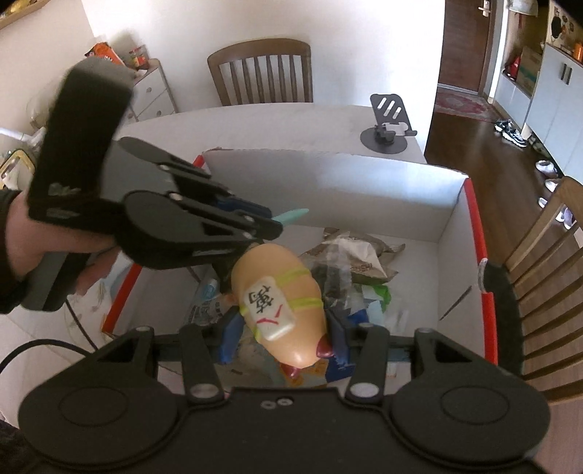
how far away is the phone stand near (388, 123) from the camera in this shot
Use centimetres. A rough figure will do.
36 centimetres, roughly.
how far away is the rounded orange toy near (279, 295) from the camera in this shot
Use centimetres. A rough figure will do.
12 centimetres, roughly.
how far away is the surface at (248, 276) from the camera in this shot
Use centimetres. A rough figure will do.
13 centimetres, roughly.
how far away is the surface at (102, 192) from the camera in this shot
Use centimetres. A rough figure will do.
11 centimetres, roughly.
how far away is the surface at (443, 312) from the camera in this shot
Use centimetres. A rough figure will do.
23 centimetres, roughly.
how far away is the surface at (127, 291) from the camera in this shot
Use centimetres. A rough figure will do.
19 centimetres, roughly.
